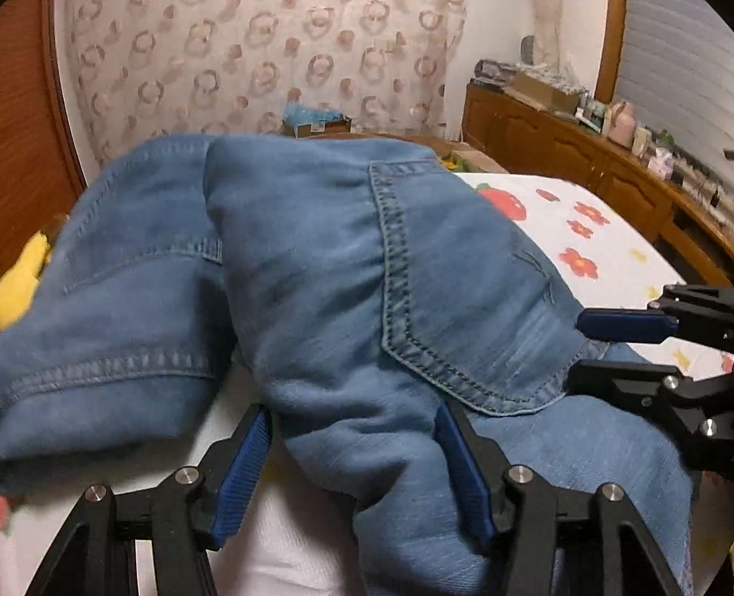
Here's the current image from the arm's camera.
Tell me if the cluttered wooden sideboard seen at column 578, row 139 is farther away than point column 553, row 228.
yes
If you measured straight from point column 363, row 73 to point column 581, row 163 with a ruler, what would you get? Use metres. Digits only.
1.27
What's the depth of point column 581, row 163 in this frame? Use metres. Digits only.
1.25
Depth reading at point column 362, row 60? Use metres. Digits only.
1.59
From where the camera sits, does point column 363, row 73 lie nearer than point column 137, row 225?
no
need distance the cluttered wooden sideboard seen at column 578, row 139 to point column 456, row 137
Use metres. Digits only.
1.01
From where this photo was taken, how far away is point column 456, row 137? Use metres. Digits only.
2.09
